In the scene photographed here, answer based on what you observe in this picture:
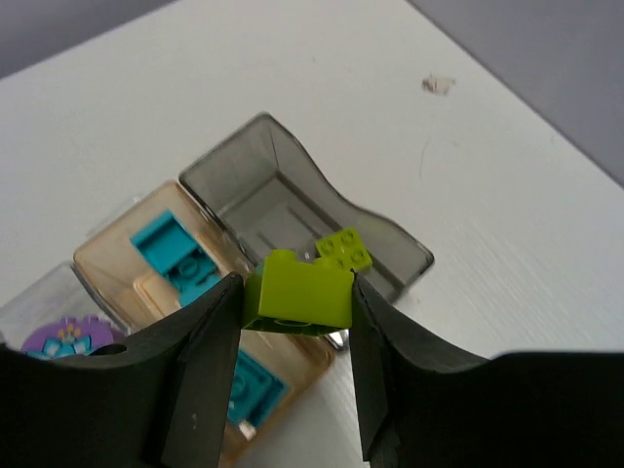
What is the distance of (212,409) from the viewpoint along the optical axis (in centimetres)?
10.1

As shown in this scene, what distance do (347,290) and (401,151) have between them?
0.777 feet

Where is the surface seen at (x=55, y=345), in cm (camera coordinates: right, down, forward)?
(-16.7, 6.9, 24.6)

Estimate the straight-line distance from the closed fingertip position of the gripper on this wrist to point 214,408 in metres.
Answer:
0.058

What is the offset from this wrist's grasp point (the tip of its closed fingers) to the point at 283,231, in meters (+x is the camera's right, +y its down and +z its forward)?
(-0.017, -0.023, 0.158)

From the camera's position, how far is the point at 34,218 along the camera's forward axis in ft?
1.070

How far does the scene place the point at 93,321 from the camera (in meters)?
0.254

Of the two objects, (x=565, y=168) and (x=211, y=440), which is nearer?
(x=211, y=440)

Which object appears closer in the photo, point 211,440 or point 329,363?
point 211,440

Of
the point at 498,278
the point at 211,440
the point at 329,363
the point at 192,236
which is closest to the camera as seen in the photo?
the point at 211,440

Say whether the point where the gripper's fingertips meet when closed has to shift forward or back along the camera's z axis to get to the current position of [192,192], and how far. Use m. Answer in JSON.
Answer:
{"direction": "forward", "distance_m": 0.101}

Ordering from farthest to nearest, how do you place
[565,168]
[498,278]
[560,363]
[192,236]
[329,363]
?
[565,168], [498,278], [192,236], [329,363], [560,363]

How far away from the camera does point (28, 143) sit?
36.0cm

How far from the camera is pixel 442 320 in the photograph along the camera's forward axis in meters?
0.274

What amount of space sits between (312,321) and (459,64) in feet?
1.141

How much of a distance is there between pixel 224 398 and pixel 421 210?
0.238 meters

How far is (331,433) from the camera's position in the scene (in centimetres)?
24.9

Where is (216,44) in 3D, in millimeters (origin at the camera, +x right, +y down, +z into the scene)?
(-101, -206, 400)

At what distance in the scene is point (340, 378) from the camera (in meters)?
0.262

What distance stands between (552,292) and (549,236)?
45 mm

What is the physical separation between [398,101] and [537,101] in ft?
0.404

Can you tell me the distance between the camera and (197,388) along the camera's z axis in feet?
0.288

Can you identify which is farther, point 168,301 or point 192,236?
point 168,301

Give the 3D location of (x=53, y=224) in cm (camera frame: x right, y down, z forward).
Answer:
(-22.1, -1.3, 32.3)

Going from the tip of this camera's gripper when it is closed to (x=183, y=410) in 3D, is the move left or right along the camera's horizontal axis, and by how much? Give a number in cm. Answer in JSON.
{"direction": "left", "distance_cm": 2.0}

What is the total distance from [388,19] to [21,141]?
15.22 inches

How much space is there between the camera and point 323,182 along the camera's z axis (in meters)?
0.275
